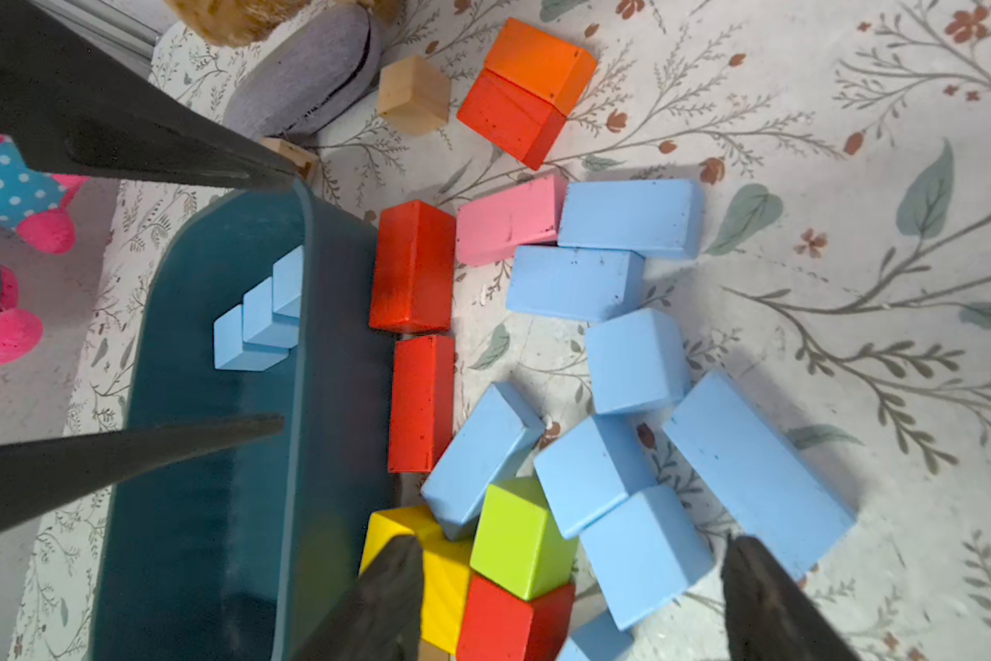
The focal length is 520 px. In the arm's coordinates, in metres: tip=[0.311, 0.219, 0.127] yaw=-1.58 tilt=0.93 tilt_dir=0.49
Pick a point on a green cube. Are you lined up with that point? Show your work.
Green cube: pixel (525, 555)
Going straight down, the gripper lands at: (736, 521)
Gap right in the image ≈ -0.074 m
Gap up in the image ≈ -0.014 m
Image right, in the arm's axes = (cos(yaw), sin(yaw)) = (cos(-1.58), sin(-1.58)) = (-0.009, -1.000)
Image up, in the arm's axes = (-sin(yaw), cos(yaw)) = (1.000, -0.009)
Move = gap right * image right + gap up * image up = -0.074 * (-0.009, -1.000) + (-0.014) * (1.000, -0.009) = (-0.013, 0.074) m
New position = tip + move = (0.311, 0.219) + (-0.013, 0.074) = (0.298, 0.293) m
Length of the move = sqrt((-0.013)^2 + 0.074^2) = 0.075 m
Lined up (within 0.02 m)? 0.075 >= 0.02, so no
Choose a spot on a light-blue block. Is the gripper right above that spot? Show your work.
Light-blue block: pixel (769, 489)
Going straight down, the gripper lands at: (736, 521)
Gap right in the image ≈ 0.012 m
Gap up in the image ≈ 0.009 m
Image right, in the arm's axes = (cos(yaw), sin(yaw)) = (cos(-1.58), sin(-1.58)) = (-0.009, -1.000)
Image up, in the arm's axes = (-sin(yaw), cos(yaw)) = (1.000, -0.009)
Move = gap right * image right + gap up * image up = 0.012 * (-0.009, -1.000) + 0.009 * (1.000, -0.009) = (0.009, -0.012) m
New position = tip + move = (0.311, 0.219) + (0.009, -0.012) = (0.320, 0.207) m
Length of the move = sqrt(0.009^2 + (-0.012)^2) = 0.015 m
Lined up (within 0.02 m)? 0.015 < 0.02, so yes
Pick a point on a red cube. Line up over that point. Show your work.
Red cube: pixel (514, 633)
Going straight down, the gripper lands at: (736, 521)
Gap right in the image ≈ -0.079 m
Gap up in the image ≈ -0.038 m
Image right, in the arm's axes = (cos(yaw), sin(yaw)) = (cos(-1.58), sin(-1.58)) = (-0.009, -1.000)
Image up, in the arm's axes = (-sin(yaw), cos(yaw)) = (1.000, -0.009)
Move = gap right * image right + gap up * image up = -0.079 * (-0.009, -1.000) + (-0.038) * (1.000, -0.009) = (-0.037, 0.079) m
New position = tip + move = (0.311, 0.219) + (-0.037, 0.079) = (0.274, 0.298) m
Length of the move = sqrt((-0.037)^2 + 0.079^2) = 0.087 m
Lined up before the move (within 0.02 m)? 0.087 >= 0.02, so no
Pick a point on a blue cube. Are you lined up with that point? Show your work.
Blue cube: pixel (592, 466)
Going straight down, the gripper lands at: (736, 521)
Gap right in the image ≈ -0.045 m
Gap up in the image ≈ 0.016 m
Image right, in the arm's axes = (cos(yaw), sin(yaw)) = (cos(-1.58), sin(-1.58)) = (-0.009, -1.000)
Image up, in the arm's axes = (-sin(yaw), cos(yaw)) = (1.000, -0.009)
Move = gap right * image right + gap up * image up = -0.045 * (-0.009, -1.000) + 0.016 * (1.000, -0.009) = (0.016, 0.045) m
New position = tip + move = (0.311, 0.219) + (0.016, 0.045) = (0.327, 0.264) m
Length of the move = sqrt(0.016^2 + 0.045^2) = 0.048 m
Lined up (within 0.02 m)? 0.048 >= 0.02, so no
